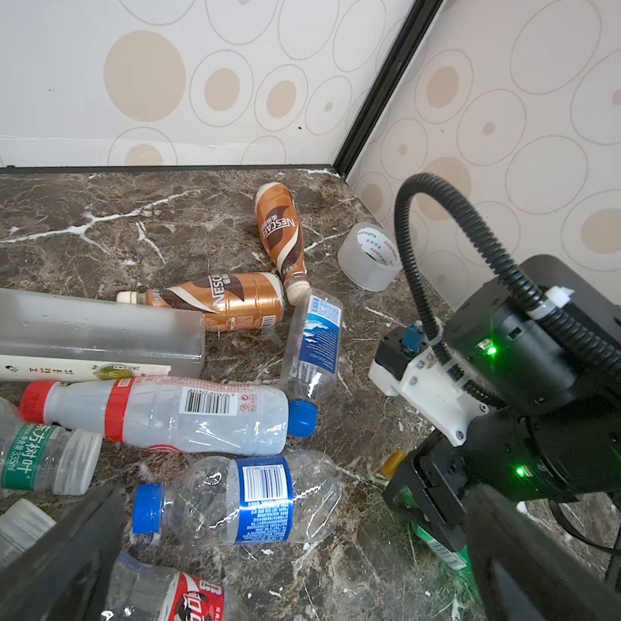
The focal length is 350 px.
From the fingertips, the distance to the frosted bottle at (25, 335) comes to 26 centimeters.
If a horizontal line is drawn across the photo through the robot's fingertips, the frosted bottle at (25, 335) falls above it.
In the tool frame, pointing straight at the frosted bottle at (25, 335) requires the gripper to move down.
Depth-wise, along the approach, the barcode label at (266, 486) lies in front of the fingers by 12 centimeters.
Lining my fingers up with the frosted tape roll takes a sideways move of 12 centimeters right.
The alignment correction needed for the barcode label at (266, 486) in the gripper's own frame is 2 centimeters left and 14 centimeters down.
